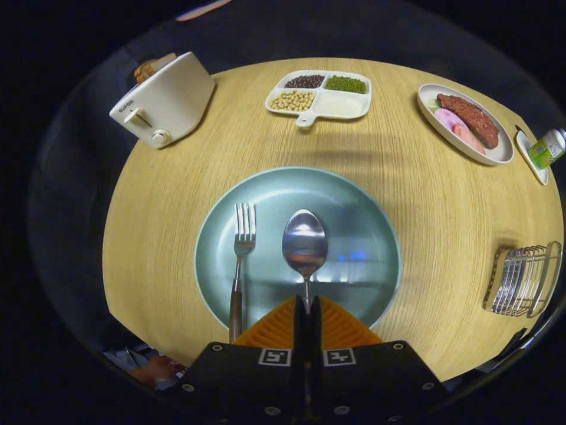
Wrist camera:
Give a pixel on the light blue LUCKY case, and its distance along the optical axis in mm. Not in this picture
How much distance separates the camera from the surface at (414, 105) in mm? 220 mm
Give the pixel coordinates of the fork. (240, 252)
Depth reading at the surface at (160, 295) in mm? 234 mm
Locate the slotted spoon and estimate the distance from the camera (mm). Can't see any slotted spoon
